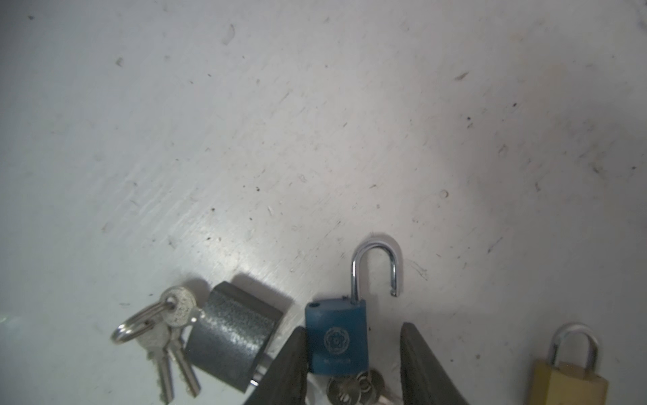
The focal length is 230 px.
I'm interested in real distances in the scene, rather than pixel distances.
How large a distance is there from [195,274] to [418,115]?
4.49 inches

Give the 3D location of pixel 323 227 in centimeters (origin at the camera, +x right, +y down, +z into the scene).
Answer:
(-1.0, 0.5, 9.5)

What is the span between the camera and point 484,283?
3.76 inches

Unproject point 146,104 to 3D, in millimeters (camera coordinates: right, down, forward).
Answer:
(-85, -44, 94)

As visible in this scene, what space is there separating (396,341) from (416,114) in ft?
0.296

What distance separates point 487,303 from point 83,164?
0.179 meters

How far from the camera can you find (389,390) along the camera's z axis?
6.0cm

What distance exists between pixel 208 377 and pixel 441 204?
12.3 centimetres

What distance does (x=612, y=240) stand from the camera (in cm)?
9.4

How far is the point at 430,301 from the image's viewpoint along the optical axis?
0.096 m

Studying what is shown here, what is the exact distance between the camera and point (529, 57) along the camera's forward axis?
0.306 ft

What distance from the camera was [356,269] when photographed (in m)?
0.094

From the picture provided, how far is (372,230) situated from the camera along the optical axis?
9.5 centimetres

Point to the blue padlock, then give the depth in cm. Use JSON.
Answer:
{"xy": [338, 336], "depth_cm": 8.5}

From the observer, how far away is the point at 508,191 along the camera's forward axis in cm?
9.5
